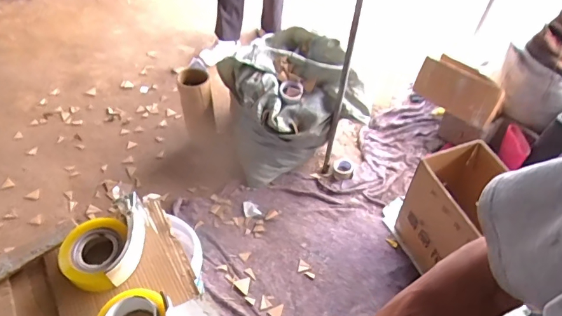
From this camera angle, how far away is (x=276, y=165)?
1858mm

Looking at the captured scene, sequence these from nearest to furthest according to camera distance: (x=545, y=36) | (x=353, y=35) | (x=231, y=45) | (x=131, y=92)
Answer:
1. (x=545, y=36)
2. (x=353, y=35)
3. (x=131, y=92)
4. (x=231, y=45)

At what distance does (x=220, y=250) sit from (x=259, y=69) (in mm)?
782

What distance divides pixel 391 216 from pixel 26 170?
63.68 inches

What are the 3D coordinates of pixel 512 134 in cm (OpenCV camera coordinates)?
(94.9, -9.5, 166.7)

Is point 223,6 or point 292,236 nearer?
point 292,236

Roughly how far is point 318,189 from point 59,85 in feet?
5.157

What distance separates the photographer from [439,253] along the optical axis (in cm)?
137.9

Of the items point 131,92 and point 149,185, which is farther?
point 131,92

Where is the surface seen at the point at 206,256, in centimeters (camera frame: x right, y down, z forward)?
(-28.7, 38.0, 159.9)

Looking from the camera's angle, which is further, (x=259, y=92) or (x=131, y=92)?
(x=131, y=92)

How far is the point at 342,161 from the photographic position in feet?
6.325

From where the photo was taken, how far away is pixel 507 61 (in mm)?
1649

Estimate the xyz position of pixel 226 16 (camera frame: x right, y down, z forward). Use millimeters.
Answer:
(-364, -942, 2709)

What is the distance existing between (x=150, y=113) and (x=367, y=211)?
1.255 m

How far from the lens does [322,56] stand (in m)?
1.809

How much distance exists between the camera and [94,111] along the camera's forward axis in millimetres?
2195

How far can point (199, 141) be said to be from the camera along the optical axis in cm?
189.8

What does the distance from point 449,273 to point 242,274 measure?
1194 mm

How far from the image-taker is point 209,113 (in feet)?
5.996

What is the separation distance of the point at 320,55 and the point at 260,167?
0.568 metres

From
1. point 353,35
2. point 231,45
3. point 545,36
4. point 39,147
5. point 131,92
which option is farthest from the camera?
point 231,45

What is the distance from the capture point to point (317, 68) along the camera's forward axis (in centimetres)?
170.2
